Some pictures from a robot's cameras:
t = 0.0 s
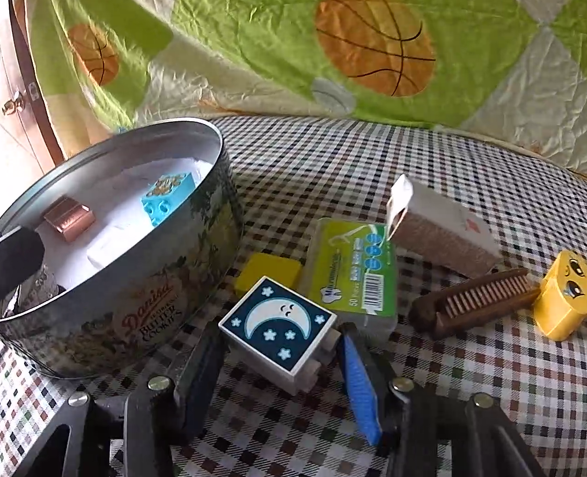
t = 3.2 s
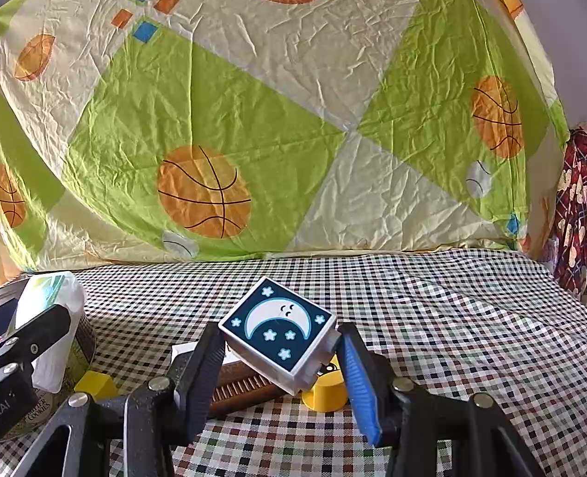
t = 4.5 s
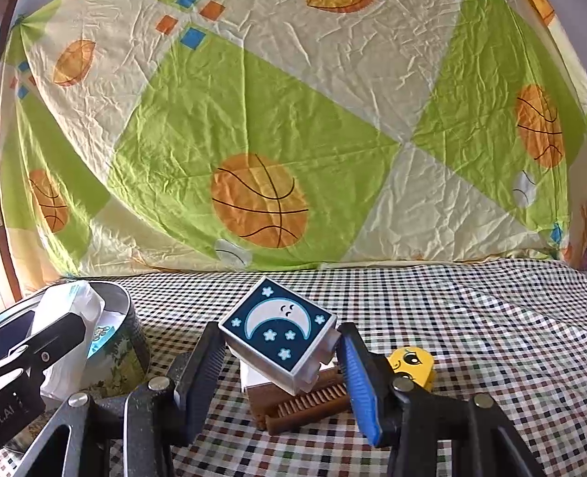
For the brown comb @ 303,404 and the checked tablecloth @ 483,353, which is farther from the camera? The checked tablecloth.
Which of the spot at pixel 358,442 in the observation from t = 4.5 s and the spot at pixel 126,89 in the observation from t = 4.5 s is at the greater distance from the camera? The spot at pixel 126,89 in the observation from t = 4.5 s.
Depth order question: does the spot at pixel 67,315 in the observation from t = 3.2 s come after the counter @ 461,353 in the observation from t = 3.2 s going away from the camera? Nope.
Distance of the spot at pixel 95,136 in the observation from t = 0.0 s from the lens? 54.1 centimetres.
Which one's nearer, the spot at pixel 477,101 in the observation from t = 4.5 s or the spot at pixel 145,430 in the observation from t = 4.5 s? The spot at pixel 145,430 in the observation from t = 4.5 s.
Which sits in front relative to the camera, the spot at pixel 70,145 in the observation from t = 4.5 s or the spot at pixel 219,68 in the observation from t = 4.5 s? The spot at pixel 219,68 in the observation from t = 4.5 s.
